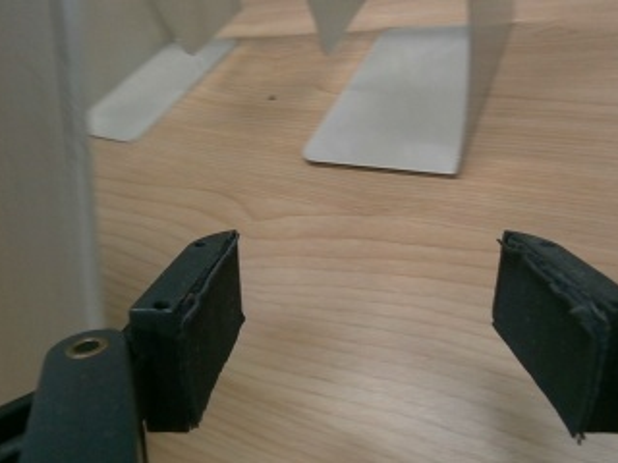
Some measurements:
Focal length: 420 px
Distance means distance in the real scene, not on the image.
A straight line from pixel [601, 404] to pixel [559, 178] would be 5 inches long.
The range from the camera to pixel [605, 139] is 6 inches.
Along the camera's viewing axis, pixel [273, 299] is 7 inches out.
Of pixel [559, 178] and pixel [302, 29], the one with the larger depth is pixel [302, 29].
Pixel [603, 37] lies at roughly 8 inches from the camera.
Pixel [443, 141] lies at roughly 8 inches from the camera.
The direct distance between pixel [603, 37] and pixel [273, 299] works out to 8 inches.
